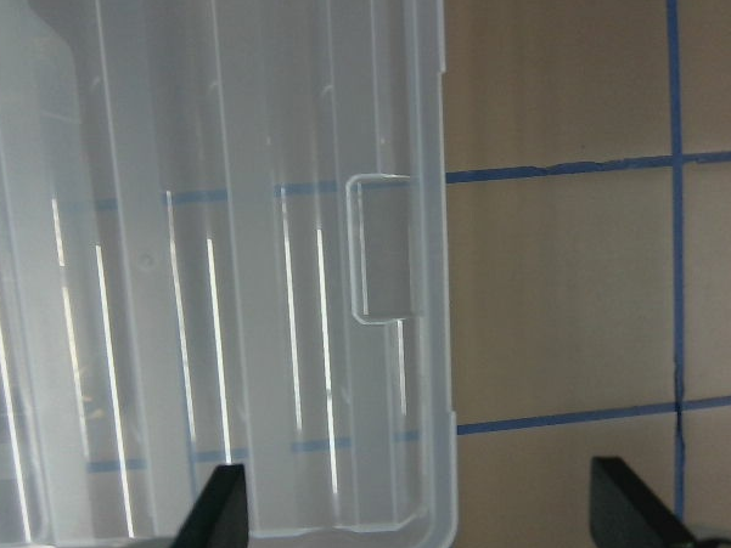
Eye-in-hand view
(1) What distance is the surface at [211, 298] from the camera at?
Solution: Around 20.0 inches
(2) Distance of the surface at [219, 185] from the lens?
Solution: Around 19.4 inches
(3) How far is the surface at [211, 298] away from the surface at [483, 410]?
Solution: Around 10.8 inches
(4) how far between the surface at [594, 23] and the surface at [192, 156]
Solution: Around 14.5 inches
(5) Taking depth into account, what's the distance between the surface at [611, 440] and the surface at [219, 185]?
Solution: Around 17.4 inches
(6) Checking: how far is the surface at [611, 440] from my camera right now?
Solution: Around 21.6 inches
